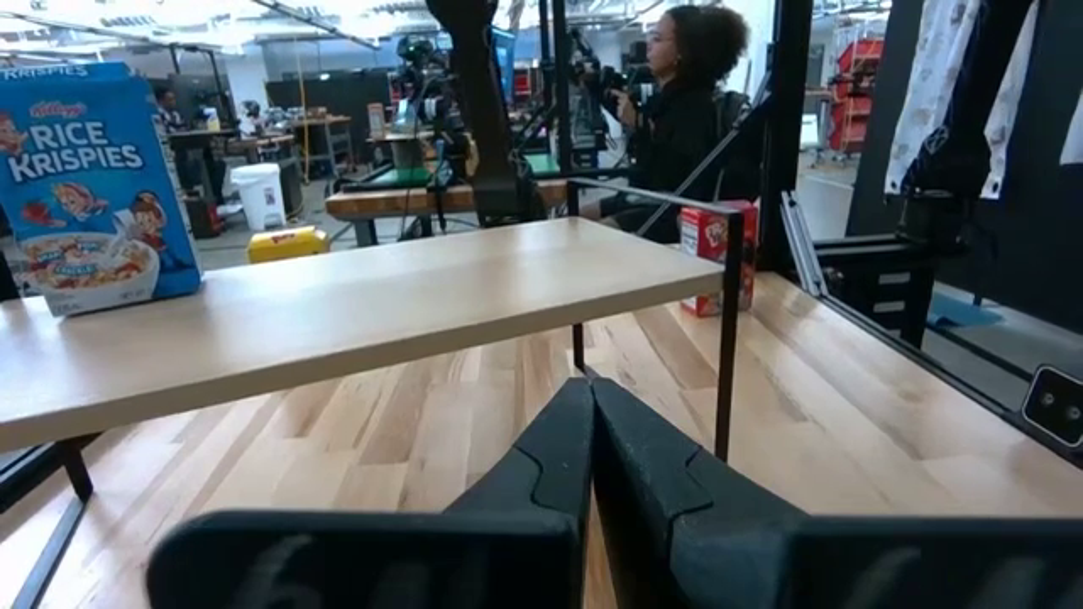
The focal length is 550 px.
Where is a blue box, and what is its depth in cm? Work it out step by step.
Position in the image: (76, 186)
Opposite edges: (57, 67), (117, 305)
Apparent size = sqrt((117 - 57)^2 + (305 - 67)^2) = 245 px
True size ≈ 12.7 cm
Distance = focal length * true size / apparent size = 550 * 12.7 / 245 = 28.5 cm
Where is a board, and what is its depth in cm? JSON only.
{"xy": [339, 313], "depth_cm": 28.8}
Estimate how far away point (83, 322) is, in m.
0.298
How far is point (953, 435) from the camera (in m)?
0.405
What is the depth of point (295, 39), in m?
4.594
